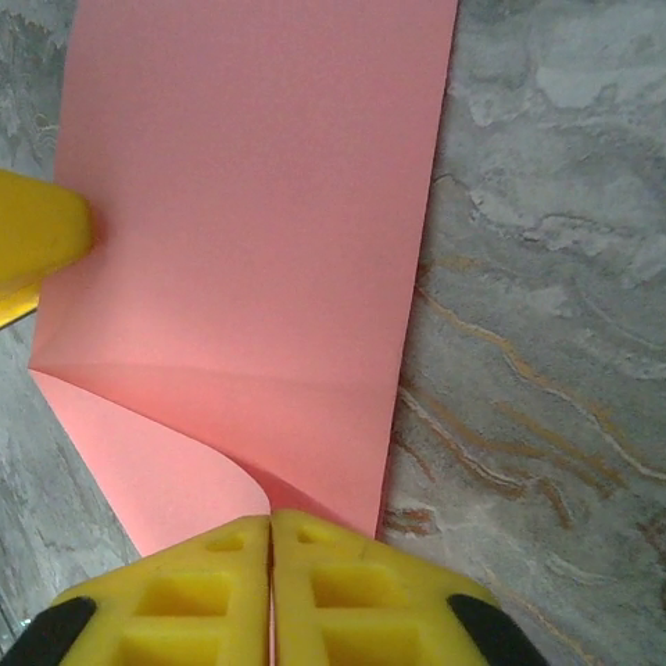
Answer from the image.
- The paper at (246, 144) is the target. How far do I shift sideways and vertically to align (centimeters)?
- Left: 0.5 centimeters, up: 5.7 centimeters
- How far in front of the tool tip does the paper at (246, 144) sit along the gripper's axis, ignoring sideways offset (centimeters)?
- 7.0 centimeters
